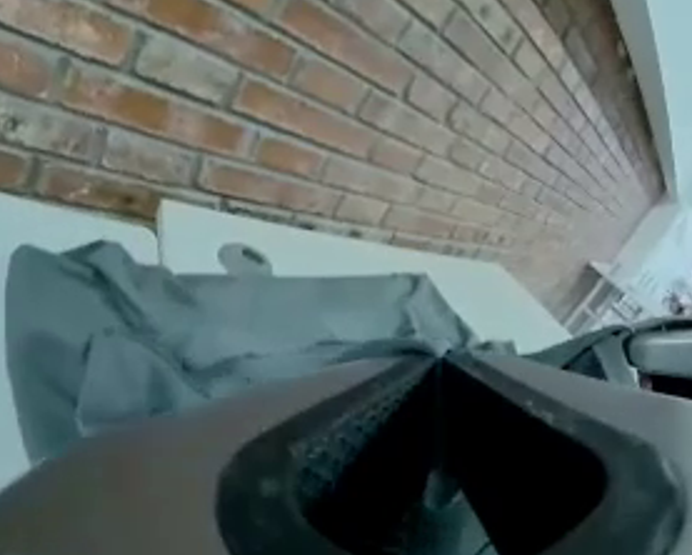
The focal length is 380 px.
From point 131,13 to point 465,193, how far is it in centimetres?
70.9

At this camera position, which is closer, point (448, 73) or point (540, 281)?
point (448, 73)

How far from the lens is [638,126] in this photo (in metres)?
1.077

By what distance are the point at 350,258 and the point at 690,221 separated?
314.9 cm

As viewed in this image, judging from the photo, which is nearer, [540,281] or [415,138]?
[415,138]

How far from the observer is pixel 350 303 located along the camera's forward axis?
453 mm

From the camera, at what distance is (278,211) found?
0.596m

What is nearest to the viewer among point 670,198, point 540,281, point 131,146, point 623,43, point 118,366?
point 118,366

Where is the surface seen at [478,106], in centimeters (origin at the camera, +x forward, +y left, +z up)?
(63.0, -24.7, 32.1)

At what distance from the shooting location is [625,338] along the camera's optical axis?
230 millimetres

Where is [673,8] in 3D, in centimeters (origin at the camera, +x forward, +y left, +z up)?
(47.7, -70.1, 55.3)

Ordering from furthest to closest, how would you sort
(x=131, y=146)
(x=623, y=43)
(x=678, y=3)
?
(x=623, y=43)
(x=678, y=3)
(x=131, y=146)

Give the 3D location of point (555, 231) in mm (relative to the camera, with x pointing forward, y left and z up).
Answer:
(1277, -785, 147)

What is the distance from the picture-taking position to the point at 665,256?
2.285 metres

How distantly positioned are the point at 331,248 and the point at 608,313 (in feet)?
6.765

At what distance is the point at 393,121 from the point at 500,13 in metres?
0.272

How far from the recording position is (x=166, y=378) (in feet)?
0.934

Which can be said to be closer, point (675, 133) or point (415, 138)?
point (415, 138)

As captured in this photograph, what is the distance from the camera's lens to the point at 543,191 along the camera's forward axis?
100.2 centimetres

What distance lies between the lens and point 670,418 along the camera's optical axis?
6.0 cm

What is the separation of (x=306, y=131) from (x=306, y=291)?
0.236 meters

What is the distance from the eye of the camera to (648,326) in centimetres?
24.2

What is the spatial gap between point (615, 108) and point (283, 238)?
1.099m
